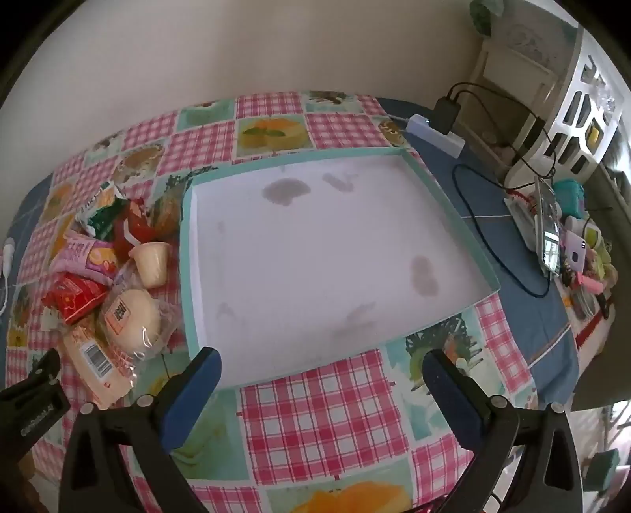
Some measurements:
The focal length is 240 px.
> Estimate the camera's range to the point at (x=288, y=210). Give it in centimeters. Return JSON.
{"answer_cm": 25.9}
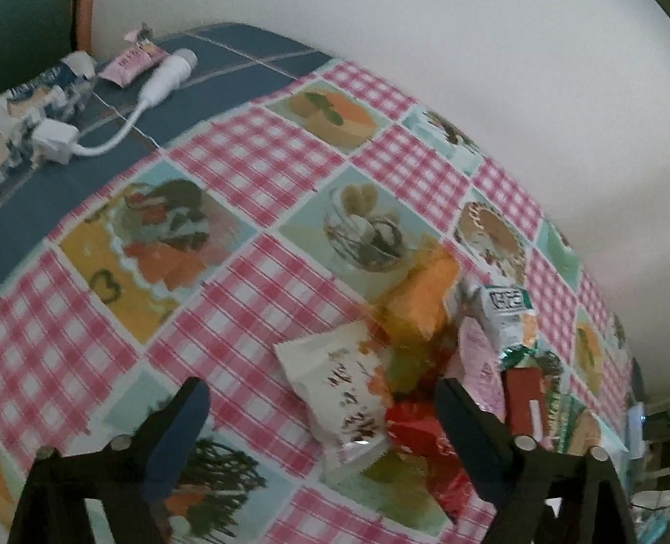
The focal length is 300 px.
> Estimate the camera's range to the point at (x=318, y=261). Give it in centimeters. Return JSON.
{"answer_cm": 22.2}
